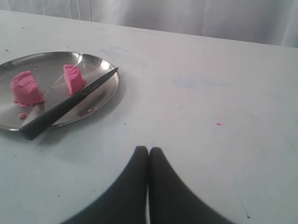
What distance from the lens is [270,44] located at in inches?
27.32

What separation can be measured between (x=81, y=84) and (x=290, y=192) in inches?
14.84

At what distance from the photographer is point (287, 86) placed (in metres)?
0.471

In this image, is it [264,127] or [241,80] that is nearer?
[264,127]

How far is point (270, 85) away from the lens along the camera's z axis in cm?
47.6

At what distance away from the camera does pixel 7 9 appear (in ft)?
3.049

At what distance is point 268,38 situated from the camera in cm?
68.9

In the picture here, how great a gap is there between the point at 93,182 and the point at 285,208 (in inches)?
8.89

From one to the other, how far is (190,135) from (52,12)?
77.2cm

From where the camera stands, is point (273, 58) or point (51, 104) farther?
point (273, 58)

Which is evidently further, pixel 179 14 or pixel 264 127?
pixel 179 14

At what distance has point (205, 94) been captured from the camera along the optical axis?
45.0 centimetres

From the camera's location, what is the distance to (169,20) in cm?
74.3

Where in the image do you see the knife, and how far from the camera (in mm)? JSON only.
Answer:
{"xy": [65, 106], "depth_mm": 364}

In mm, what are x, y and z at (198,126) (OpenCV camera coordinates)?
(81, 40, 375)

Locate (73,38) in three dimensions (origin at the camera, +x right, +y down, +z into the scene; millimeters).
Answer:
(-225, -188, 691)

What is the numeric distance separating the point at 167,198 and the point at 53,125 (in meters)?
0.313

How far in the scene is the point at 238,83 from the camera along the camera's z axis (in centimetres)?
48.2
